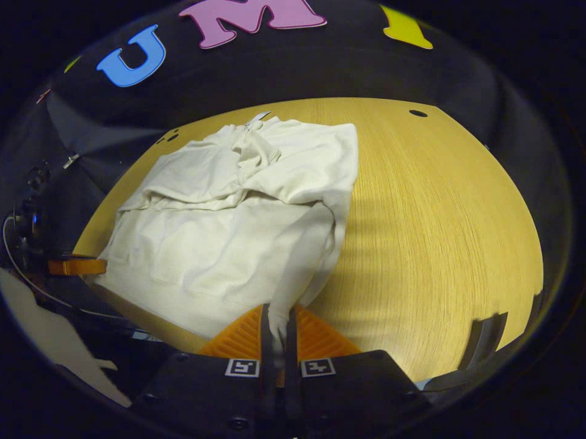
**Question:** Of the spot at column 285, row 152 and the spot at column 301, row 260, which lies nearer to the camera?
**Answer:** the spot at column 301, row 260

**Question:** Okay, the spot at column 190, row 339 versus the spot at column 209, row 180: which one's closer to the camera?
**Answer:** the spot at column 190, row 339

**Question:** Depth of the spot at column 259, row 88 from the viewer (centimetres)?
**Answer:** 46.0 cm

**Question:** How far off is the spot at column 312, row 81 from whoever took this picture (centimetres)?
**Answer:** 43.1 cm

